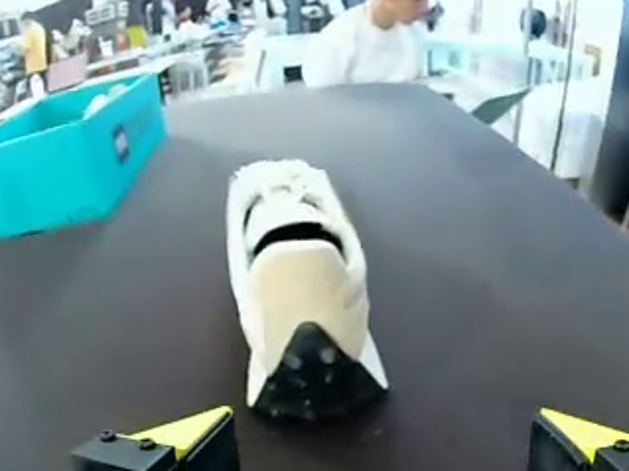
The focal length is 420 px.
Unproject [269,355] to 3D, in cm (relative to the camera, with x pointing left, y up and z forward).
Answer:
(2.6, -6.5, 22.1)

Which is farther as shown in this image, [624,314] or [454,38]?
[454,38]

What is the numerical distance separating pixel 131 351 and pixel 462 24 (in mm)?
5673

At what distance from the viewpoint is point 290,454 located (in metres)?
0.23

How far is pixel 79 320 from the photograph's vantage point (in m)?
0.35

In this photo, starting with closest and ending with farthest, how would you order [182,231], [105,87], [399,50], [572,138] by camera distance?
[182,231] → [105,87] → [399,50] → [572,138]

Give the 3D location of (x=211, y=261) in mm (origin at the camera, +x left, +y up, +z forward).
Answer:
(106, -25, 421)

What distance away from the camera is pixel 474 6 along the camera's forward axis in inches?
172.85

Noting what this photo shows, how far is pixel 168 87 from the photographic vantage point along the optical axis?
248.6 cm

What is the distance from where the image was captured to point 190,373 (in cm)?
29.6

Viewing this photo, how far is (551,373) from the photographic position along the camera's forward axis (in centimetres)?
26.0

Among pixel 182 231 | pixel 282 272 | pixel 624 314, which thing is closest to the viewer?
pixel 282 272

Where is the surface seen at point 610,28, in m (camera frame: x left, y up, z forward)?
(-1.306, 1.003, 1.395)

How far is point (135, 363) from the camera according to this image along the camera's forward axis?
30.6 cm

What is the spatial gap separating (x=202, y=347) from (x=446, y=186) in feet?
1.23

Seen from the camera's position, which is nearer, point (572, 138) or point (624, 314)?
point (624, 314)

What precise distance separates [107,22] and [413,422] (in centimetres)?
607.4

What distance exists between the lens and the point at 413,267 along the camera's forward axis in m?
0.39

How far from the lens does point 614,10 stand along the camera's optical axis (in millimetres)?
1335

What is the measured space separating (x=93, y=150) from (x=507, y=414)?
538 millimetres

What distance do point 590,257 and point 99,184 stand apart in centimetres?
60.2

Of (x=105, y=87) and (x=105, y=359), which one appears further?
(x=105, y=87)
